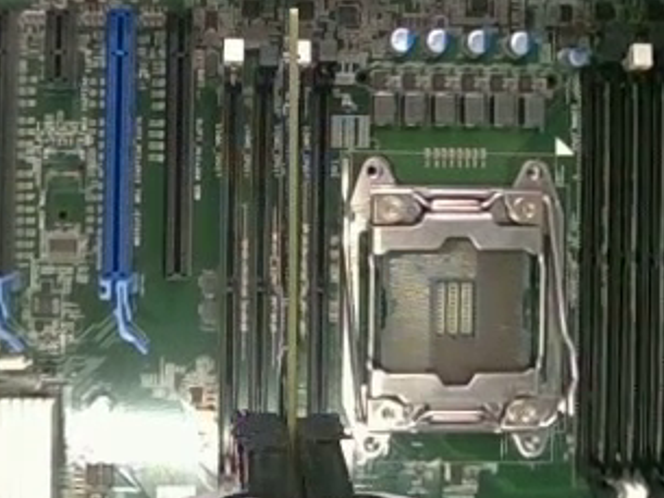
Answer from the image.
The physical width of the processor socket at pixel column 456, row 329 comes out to 2.9 in.
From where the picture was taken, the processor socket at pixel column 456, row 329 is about 11.6 in away.
